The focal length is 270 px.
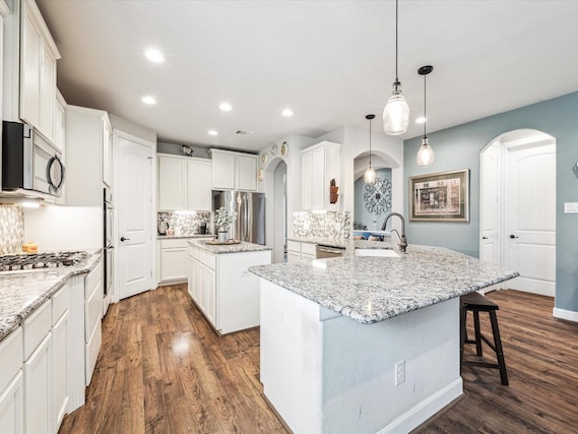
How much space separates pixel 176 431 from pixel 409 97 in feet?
12.1

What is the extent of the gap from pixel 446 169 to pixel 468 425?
3645 mm

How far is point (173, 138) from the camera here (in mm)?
5064

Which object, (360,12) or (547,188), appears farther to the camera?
(547,188)

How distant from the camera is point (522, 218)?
4377 mm

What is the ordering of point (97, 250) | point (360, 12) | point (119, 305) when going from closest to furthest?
point (360, 12)
point (97, 250)
point (119, 305)

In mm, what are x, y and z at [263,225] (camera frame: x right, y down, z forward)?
(-517, 170, 5579)

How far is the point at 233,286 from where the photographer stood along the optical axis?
2.86 m

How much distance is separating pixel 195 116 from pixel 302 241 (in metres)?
2.41

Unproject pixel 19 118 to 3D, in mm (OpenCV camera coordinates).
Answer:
(-1497, -549, 1546)

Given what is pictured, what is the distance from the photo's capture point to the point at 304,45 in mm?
2189

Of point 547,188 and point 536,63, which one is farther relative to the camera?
point 547,188

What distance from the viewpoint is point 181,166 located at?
5217 mm

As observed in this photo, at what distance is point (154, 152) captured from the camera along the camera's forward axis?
4531mm

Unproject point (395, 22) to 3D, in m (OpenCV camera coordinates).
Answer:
(0.77, -1.39, 1.89)

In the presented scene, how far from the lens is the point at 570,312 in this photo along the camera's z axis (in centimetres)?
302

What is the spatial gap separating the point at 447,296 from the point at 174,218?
527 cm

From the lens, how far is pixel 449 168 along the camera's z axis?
418 centimetres

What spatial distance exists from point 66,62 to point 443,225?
5120mm

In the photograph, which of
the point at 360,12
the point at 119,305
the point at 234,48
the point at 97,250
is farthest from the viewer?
the point at 119,305

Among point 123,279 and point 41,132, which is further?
point 123,279

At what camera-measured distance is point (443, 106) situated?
334cm

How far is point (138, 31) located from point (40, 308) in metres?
2.00
